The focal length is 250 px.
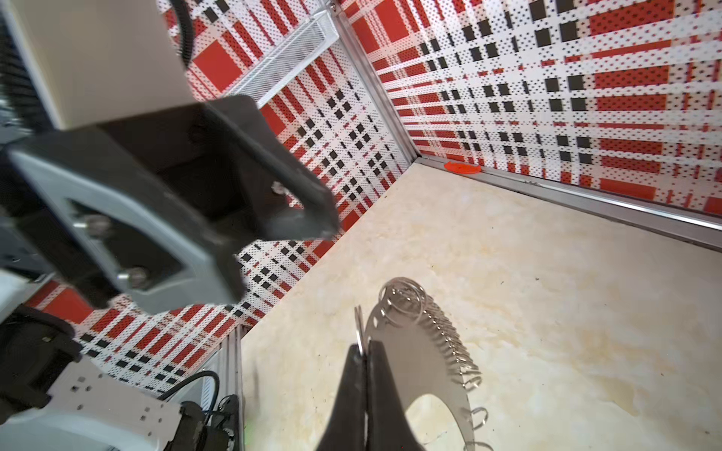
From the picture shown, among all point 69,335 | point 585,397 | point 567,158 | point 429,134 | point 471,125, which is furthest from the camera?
point 429,134

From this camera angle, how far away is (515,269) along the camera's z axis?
1.337 feet

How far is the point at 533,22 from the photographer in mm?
334

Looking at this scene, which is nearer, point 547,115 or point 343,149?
point 547,115

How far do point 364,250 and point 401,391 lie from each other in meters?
0.536

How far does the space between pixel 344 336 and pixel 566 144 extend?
20.62 inches

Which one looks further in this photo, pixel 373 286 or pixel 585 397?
pixel 373 286

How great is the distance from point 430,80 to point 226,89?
1.518 ft

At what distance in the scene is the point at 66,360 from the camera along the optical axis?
301 millimetres

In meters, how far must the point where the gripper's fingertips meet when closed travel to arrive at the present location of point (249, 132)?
0.096

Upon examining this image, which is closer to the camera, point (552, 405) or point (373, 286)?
point (552, 405)

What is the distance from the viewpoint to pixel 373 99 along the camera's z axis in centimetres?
72.7

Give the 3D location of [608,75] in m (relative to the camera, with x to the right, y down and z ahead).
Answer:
(0.304, -0.170, 0.316)

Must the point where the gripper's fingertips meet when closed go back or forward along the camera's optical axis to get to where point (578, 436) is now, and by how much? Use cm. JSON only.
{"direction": "forward", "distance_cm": 17.0}

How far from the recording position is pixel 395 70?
617 mm

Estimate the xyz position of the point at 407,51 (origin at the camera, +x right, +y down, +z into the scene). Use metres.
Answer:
(0.091, -0.340, 0.544)

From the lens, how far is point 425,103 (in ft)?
2.062

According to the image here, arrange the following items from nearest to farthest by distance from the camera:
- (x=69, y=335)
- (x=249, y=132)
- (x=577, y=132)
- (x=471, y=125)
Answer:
(x=249, y=132)
(x=69, y=335)
(x=577, y=132)
(x=471, y=125)

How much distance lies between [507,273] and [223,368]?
2.375 feet

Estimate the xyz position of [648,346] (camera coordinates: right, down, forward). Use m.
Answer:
(0.309, 0.129, 0.276)

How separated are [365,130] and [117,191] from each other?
728mm

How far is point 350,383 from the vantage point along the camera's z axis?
0.072 m

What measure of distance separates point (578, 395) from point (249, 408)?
0.588m

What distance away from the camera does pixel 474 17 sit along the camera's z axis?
0.389 meters

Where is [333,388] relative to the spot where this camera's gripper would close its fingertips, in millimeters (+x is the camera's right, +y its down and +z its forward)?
(-57, 236, 367)

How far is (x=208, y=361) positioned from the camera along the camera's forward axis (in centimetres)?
73.9

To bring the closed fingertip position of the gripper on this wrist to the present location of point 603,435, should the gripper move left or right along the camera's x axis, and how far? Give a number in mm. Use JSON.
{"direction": "right", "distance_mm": 242}
